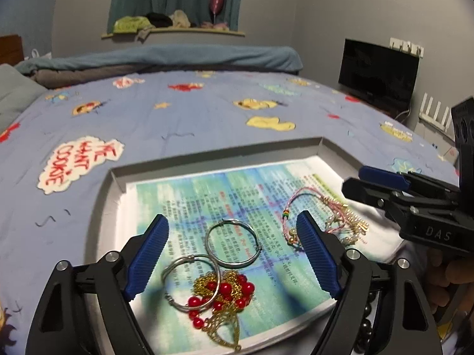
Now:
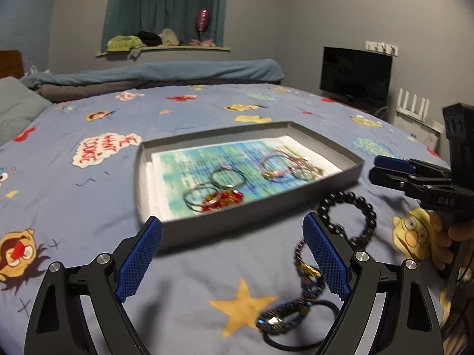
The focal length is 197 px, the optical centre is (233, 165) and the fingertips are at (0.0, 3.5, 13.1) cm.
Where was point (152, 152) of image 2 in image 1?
[127, 181]
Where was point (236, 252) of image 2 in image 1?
out of view
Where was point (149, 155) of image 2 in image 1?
[123, 185]
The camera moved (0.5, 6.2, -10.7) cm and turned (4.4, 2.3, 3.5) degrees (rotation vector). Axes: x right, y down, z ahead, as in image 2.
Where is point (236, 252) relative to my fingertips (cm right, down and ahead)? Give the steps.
Match in image 1: out of view, so can't triangulate
Depth by eye ≈ 16.0 cm
Right of the camera ≈ 0.2 cm
Down from the camera ≈ 7.7 cm
Offset = (right, down, depth) − fingertips = (0.2, 7.7, 16.0) − (0.0, 3.5, 13.1) = (0.2, 4.2, 2.9) cm
Between the fingers? no
